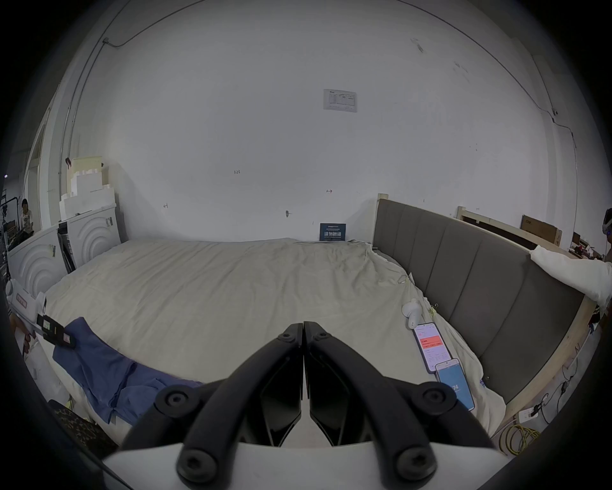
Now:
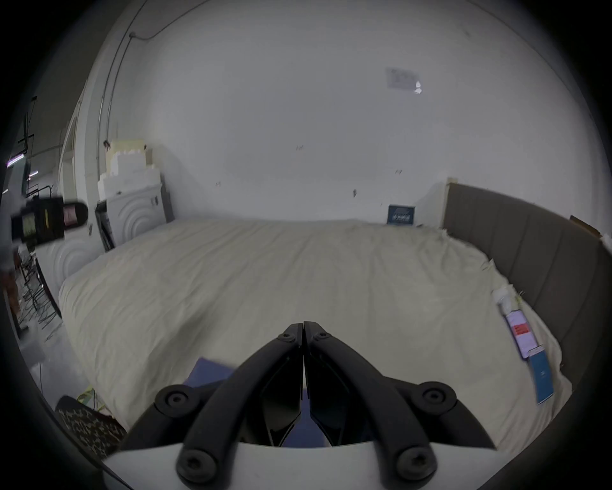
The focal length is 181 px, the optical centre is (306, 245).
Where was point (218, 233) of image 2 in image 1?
[163, 255]
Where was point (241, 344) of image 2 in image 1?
[171, 351]
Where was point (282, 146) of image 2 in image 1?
[221, 171]
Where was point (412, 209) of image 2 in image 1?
[343, 225]
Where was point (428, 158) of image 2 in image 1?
[359, 177]
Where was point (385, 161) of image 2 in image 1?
[316, 182]
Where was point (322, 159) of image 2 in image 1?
[256, 182]
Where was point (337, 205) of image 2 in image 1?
[271, 226]
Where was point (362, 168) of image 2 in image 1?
[293, 190]
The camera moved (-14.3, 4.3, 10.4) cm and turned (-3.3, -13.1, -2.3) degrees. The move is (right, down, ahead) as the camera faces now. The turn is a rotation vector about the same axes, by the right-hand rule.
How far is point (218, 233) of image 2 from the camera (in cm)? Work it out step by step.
Same point in image 1: (163, 255)
Lens distortion: too large to triangulate
Depth by eye ≈ 90.5 cm
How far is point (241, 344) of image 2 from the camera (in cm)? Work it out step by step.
Same point in image 1: (171, 351)
Lens distortion: too large to triangulate
Depth by eye ≈ 30.6 cm
